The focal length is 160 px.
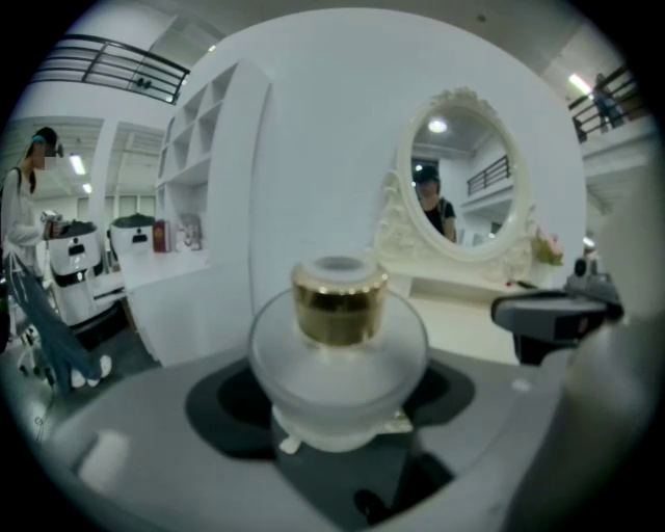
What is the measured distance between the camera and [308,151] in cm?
61.6

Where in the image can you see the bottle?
[338, 343]

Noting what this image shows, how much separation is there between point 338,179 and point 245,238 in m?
0.564

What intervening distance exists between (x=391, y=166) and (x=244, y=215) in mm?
733

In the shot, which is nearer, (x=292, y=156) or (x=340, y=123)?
(x=340, y=123)

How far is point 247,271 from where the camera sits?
0.825 m

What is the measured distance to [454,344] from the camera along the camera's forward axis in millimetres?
264

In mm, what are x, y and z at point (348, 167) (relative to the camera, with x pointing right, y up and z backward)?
(62, 404, -580)

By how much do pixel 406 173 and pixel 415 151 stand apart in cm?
10.9

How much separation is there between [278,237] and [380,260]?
493mm

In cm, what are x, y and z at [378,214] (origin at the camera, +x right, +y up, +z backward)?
(17.6, 20.1, -58.0)

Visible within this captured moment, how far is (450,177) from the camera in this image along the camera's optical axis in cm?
45.0

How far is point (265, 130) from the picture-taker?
659 mm

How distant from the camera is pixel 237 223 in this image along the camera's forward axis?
0.714 meters

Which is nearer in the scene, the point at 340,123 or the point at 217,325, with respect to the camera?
the point at 340,123

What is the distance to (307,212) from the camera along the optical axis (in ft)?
2.208

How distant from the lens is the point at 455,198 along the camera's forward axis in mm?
459
